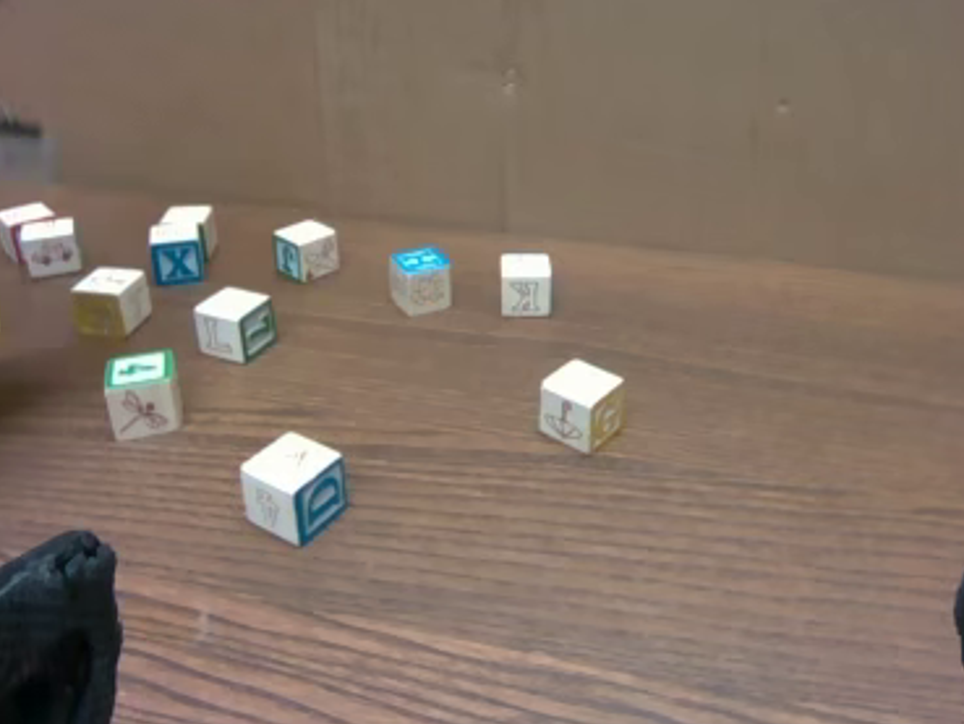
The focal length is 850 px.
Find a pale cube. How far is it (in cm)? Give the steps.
Location: (108, 296)
Endpoints: (112, 267), (112, 335)
Size in the image = 335 − 267 = 68 px
True size ≈ 4.0 cm
Distance from the camera = focal length × true size / size in the image = 850 × 4.0 / 68 = 50.0 cm
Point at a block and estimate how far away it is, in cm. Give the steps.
Location: (293, 484)
Endpoints: (245, 460), (340, 511)
Size in the image = √((340 − 245)² + (511 − 460)²) = 108 px
True size ≈ 4.4 cm
Distance from the camera = focal length × true size / size in the image = 850 × 4.4 / 108 = 34.6 cm
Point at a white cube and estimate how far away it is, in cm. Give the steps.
Location: (236, 314)
Endpoints: (197, 325), (275, 325)
Size in the image = 275 − 197 = 78 px
True size ≈ 4.2 cm
Distance from the camera = focal length × true size / size in the image = 850 × 4.2 / 78 = 45.8 cm
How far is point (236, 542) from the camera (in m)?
0.35
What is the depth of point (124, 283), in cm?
49.1
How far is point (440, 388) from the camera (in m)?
0.46
